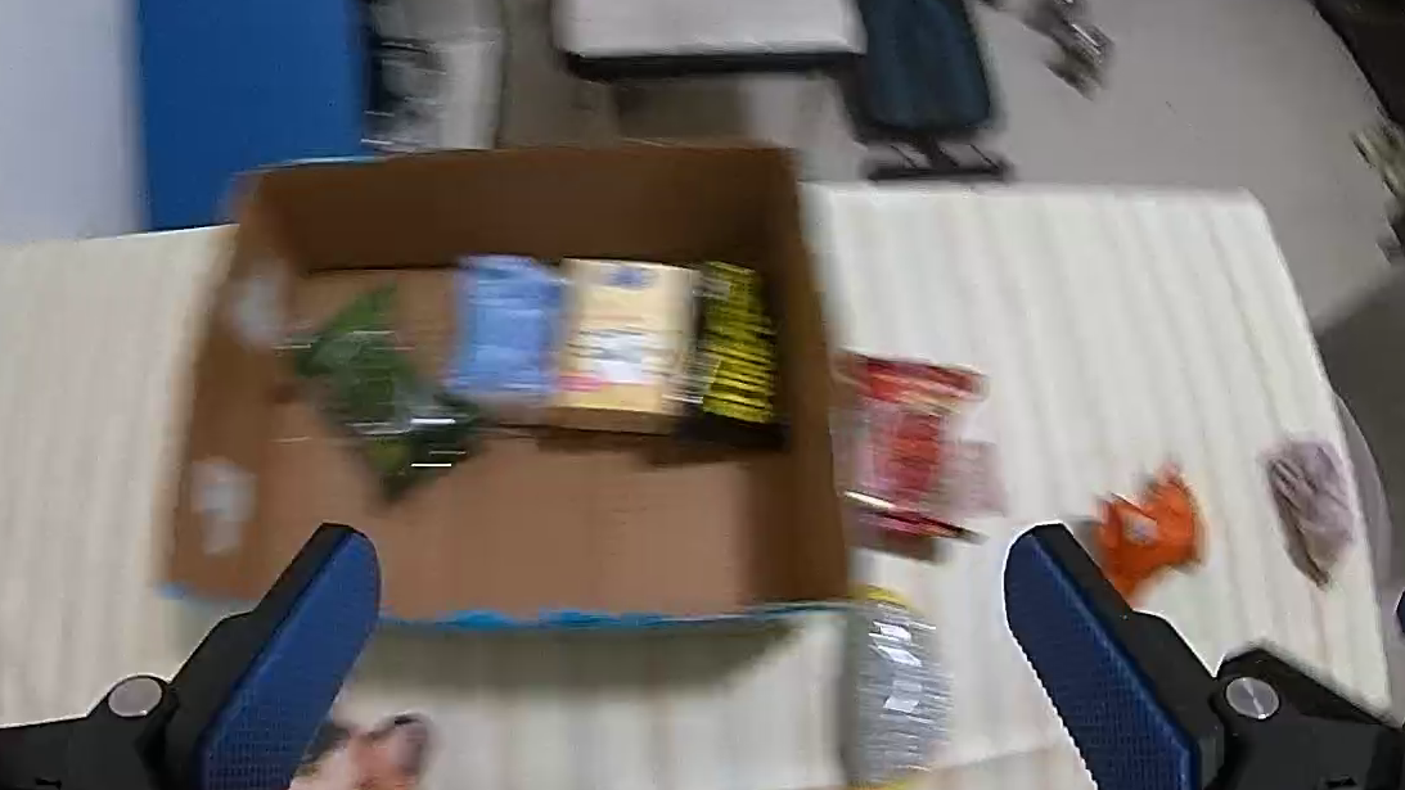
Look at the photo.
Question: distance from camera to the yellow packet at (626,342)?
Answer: Depth: 43.2 cm.

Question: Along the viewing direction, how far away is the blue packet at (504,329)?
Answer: That's 44.4 cm.

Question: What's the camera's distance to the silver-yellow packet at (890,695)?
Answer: 37.8 cm, roughly.

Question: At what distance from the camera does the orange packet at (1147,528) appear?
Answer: It's 40.7 cm away.

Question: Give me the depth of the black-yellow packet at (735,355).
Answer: 44.1 cm.

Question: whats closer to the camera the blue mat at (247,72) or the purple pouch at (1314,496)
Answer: I'd say the purple pouch.

